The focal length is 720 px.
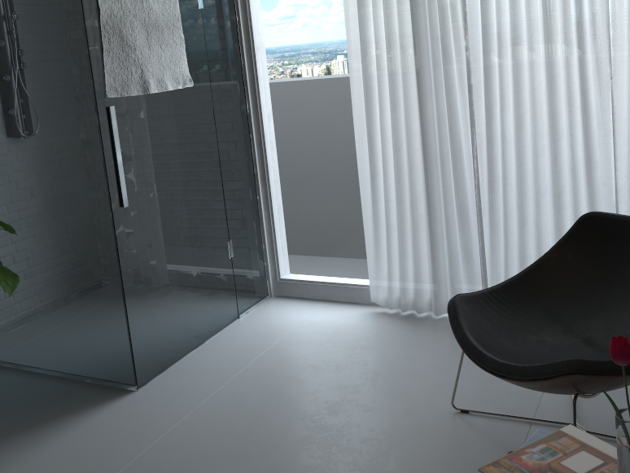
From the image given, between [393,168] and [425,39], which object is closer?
[425,39]

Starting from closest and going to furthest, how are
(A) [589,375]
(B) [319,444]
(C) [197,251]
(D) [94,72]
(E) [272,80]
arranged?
(A) [589,375] < (B) [319,444] < (D) [94,72] < (C) [197,251] < (E) [272,80]

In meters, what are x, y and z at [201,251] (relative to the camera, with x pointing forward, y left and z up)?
(3.67, 0.58, -0.07)

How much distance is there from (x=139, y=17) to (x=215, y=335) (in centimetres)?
166

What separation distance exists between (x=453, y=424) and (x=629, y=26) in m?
1.78

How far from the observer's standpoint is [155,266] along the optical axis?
11.0 feet

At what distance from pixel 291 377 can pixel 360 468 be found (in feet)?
2.50

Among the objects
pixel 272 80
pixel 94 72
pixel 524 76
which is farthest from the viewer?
pixel 272 80

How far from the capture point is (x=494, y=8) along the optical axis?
128 inches

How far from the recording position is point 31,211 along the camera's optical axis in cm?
330

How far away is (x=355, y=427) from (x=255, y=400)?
0.48 meters

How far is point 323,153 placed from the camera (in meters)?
3.95

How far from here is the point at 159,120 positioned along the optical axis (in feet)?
10.9

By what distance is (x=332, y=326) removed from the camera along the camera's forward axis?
12.4 feet

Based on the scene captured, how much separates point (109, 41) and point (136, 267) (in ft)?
3.30

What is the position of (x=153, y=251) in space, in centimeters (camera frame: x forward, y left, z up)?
(333, 75, -7)

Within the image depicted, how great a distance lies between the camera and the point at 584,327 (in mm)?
2707

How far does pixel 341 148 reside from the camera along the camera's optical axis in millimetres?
3890

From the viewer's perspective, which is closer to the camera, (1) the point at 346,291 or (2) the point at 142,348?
(2) the point at 142,348

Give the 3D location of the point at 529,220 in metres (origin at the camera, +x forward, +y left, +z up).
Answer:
(3.44, -1.01, 0.08)

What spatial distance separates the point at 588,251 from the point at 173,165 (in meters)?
1.87

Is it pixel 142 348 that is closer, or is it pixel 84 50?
pixel 84 50

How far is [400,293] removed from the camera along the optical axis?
3863 millimetres
